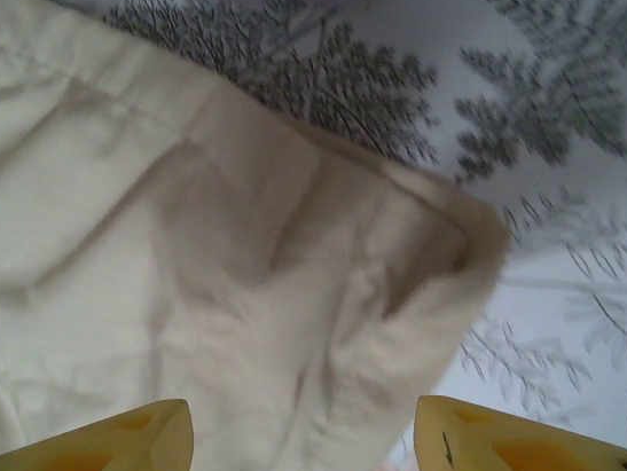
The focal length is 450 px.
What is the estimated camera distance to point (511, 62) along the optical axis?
11.1 centimetres

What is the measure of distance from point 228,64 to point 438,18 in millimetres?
61

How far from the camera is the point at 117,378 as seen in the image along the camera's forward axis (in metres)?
0.163

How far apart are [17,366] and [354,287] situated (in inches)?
5.98

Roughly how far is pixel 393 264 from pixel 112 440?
3.28 inches

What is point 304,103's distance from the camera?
0.130m

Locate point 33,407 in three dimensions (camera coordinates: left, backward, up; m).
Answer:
(0.122, -0.188, -0.075)

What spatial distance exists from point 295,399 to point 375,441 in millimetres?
29

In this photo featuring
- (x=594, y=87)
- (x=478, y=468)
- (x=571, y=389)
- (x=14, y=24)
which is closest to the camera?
(x=478, y=468)

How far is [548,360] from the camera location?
127mm

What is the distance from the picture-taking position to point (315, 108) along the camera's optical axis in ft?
0.425

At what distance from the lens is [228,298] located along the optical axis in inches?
5.39

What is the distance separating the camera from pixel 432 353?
0.423 feet

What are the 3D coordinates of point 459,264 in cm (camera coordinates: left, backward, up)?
(-4.0, -12.3, -0.8)

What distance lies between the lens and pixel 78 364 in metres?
0.167

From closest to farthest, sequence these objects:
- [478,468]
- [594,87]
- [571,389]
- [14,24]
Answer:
[478,468] < [594,87] < [571,389] < [14,24]

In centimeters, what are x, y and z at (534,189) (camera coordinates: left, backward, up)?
(-5.7, -11.6, 1.2)

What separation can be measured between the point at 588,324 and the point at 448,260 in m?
0.040

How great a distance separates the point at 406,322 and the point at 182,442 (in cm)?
6.8

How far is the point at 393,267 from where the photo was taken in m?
0.127

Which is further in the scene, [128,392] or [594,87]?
[128,392]

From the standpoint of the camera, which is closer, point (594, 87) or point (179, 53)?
point (594, 87)
